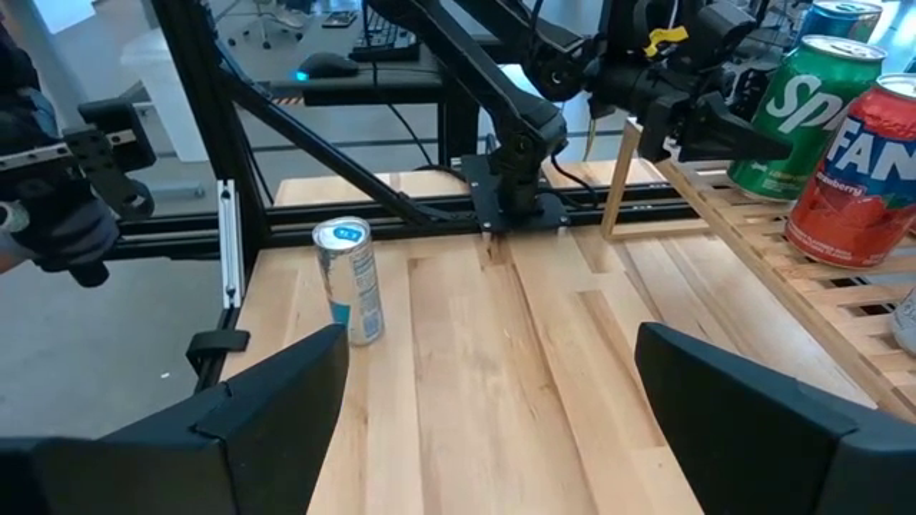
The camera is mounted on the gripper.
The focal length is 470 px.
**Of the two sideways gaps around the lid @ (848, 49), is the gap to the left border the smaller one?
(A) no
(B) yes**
(A)

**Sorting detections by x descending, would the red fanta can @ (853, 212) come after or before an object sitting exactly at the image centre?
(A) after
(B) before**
(B)

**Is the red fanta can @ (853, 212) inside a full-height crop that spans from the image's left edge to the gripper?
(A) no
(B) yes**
(A)

